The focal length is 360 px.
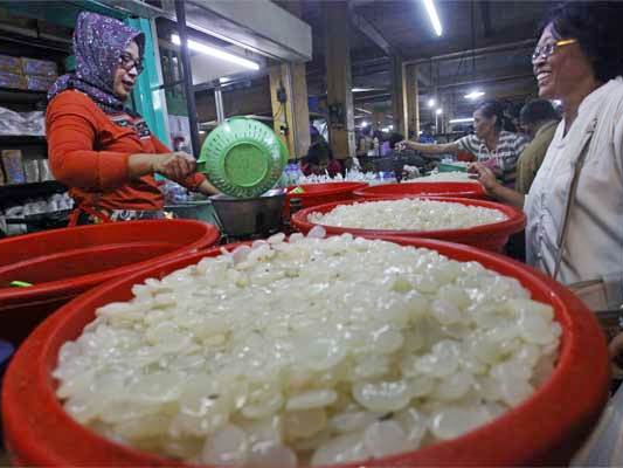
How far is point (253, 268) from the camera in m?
0.88

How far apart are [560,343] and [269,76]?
6154 millimetres

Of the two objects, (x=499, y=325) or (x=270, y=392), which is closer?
(x=270, y=392)

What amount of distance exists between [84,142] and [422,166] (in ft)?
16.0

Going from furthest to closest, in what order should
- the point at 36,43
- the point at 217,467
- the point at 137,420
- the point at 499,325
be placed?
the point at 36,43
the point at 499,325
the point at 137,420
the point at 217,467

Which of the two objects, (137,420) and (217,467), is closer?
(217,467)

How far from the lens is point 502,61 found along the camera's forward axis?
12.5 metres

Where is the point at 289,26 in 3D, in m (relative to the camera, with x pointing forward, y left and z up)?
(5.10, 0.31, 2.91)

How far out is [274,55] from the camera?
17.5 ft

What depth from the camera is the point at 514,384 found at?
0.45 m

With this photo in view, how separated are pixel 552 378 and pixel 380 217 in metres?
1.06

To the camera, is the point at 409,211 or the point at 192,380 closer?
the point at 192,380

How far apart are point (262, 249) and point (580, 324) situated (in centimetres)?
65

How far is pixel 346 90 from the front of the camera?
249 inches

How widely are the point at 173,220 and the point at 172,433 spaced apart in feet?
2.95

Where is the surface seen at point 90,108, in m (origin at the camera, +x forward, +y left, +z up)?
(1.54, 0.95, 0.54)

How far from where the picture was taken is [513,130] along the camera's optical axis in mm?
4278

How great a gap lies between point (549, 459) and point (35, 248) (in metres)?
1.30

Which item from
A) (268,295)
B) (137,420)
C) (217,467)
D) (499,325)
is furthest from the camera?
(268,295)

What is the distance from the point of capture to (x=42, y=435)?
13.4 inches

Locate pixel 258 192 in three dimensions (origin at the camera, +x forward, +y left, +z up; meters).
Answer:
(1.37, 0.20, 0.16)

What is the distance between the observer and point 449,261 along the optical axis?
31.5 inches

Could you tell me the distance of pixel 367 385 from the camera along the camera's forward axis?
1.49 ft
